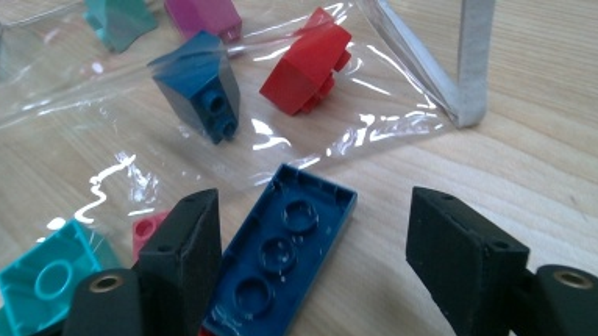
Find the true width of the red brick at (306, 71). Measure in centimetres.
Maybe 2.2 cm.
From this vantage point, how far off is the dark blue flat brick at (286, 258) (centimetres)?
I'd say 11.8 cm.
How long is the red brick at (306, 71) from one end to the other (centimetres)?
I'd put the red brick at (306, 71) at 4.1 cm.
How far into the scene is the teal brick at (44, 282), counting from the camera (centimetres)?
11.6 cm, roughly.
